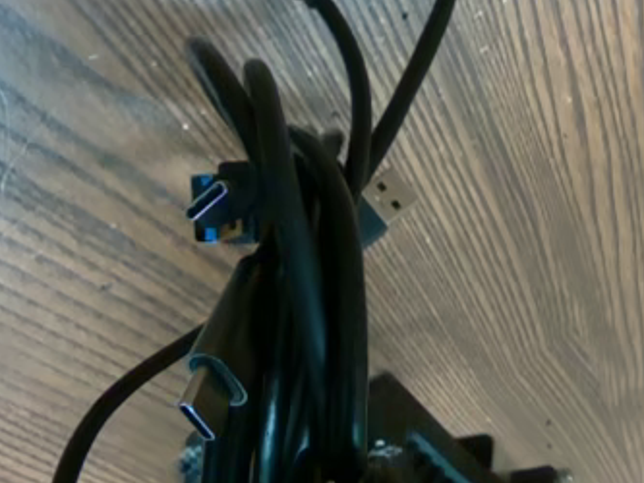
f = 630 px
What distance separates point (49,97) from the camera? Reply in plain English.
The z-distance from the camera to point (49,97) is 7.0 in.
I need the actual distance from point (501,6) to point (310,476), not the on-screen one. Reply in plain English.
The segment joining point (501,6) and point (310,476) has a length of 6.9 in.
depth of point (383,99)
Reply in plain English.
Seen from the camera, point (383,99) lies at a depth of 8.3 in.
